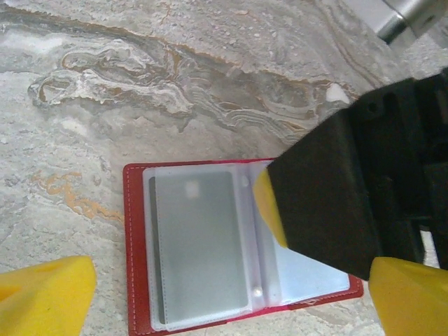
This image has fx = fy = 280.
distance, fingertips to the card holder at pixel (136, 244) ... 9.8 centimeters
